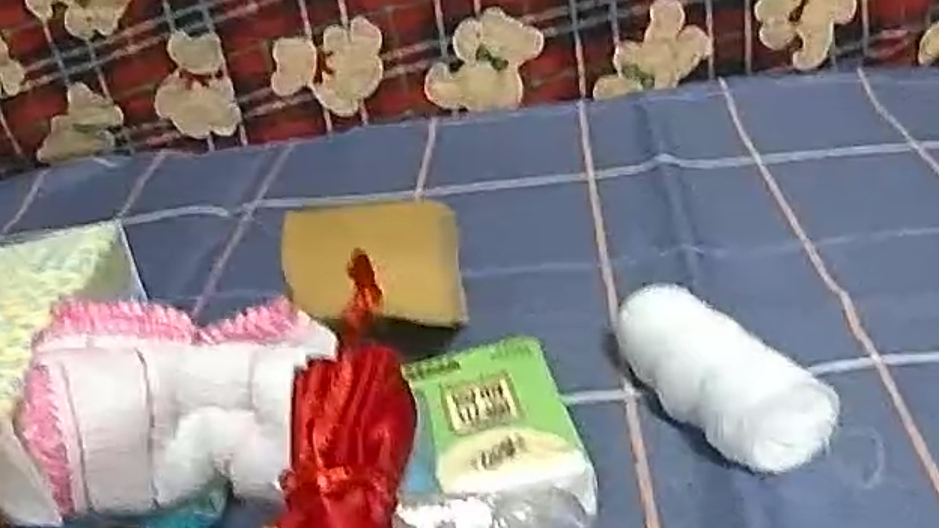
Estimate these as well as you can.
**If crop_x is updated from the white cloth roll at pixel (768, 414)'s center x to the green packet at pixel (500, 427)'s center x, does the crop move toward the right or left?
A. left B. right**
A

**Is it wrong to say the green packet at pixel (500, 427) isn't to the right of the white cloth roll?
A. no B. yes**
A

